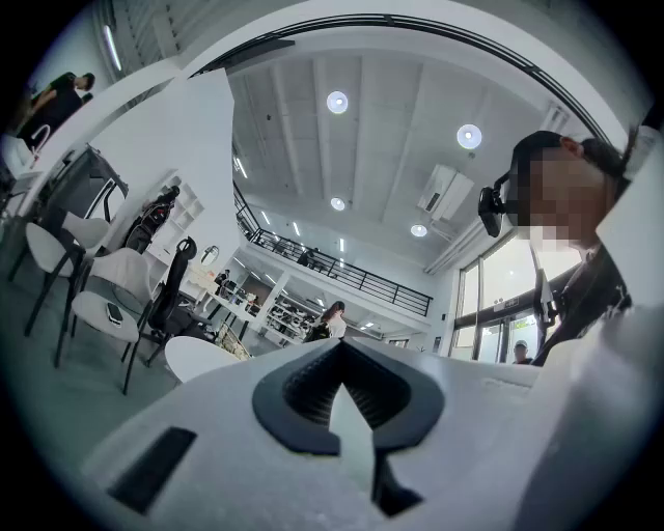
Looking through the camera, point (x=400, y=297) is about 15ft away.
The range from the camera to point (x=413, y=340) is 15ft.
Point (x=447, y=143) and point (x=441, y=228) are 8ft apart.
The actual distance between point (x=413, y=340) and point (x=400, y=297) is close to 5ft.
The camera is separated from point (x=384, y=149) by 12ft.
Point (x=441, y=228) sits 14ft from the camera.
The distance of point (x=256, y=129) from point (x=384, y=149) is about 14ft.
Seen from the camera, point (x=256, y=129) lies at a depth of 13ft.
